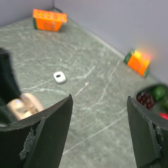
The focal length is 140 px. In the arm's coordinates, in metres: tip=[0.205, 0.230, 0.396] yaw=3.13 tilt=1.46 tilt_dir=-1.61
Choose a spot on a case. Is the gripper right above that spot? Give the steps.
Case: at (25, 105)
Where the gripper would land: (72, 150)
Error right in the image ≈ -0.101 m
Error up in the image ≈ 0.025 m
Image right, in the arm's axes = (cos(yaw), sin(yaw)) = (cos(3.13), sin(3.13)) = (-1.000, 0.012)
Image up, in the arm's axes = (-sin(yaw), cos(yaw)) = (-0.012, -1.000)
Move = error right × image right + error up × image up = -0.101 × (-1.000, 0.012) + 0.025 × (-0.012, -1.000) = (0.101, -0.026) m
Goal = tip + move = (0.205, 0.230) + (0.101, -0.026) = (0.306, 0.204) m
Distance to move = √(0.101² + (-0.026)²) = 0.104 m
Lined up (within 0.02 m)? 0.104 ≥ 0.02, so no
